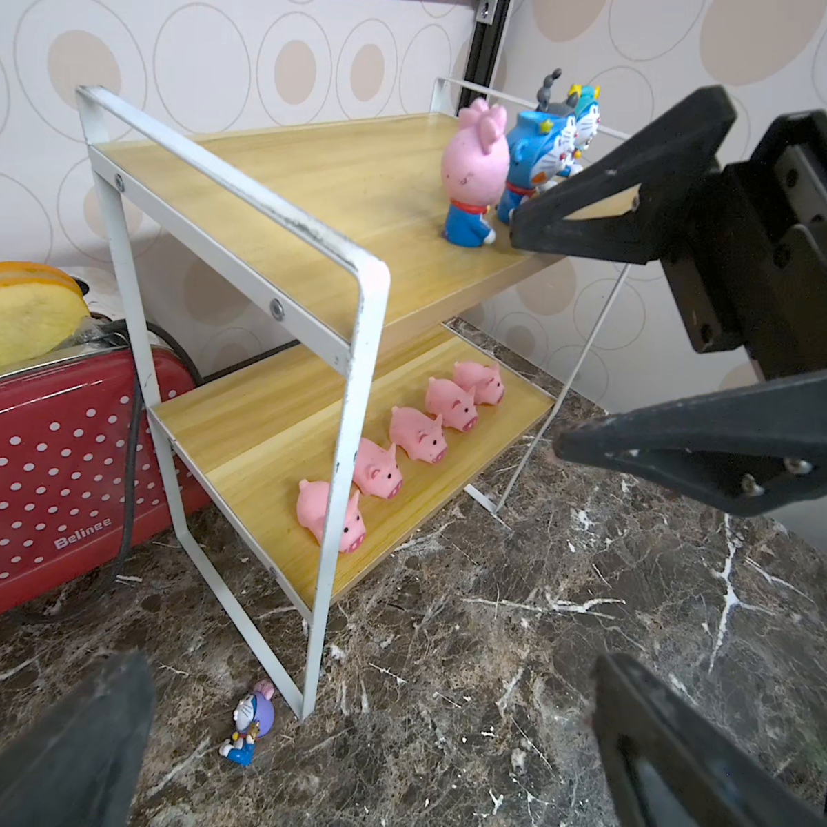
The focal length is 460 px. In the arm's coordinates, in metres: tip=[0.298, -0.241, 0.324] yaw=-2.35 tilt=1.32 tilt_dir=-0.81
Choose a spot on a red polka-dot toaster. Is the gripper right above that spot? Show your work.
Red polka-dot toaster: at (0, 493)
Spot straight below the gripper: below the image
Offset right in the image: about -0.240 m
Offset up in the image: about 0.172 m
Image right, in the arm's axes = (cos(yaw), sin(yaw)) = (cos(-2.35), sin(-2.35)) = (-0.703, -0.711)
Image up, in the arm's axes = (-sin(yaw), cos(yaw)) = (0.711, -0.703)
Move = offset right * image right + offset up * image up = -0.240 * (-0.703, -0.711) + 0.172 * (0.711, -0.703) = (0.291, 0.050) m
New position = tip + move = (0.298, -0.241) + (0.291, 0.050) = (0.589, -0.191) m
Length of the move = sqrt(0.291^2 + 0.050^2) = 0.295 m
Lined up (within 0.02 m)? 0.295 >= 0.02, so no
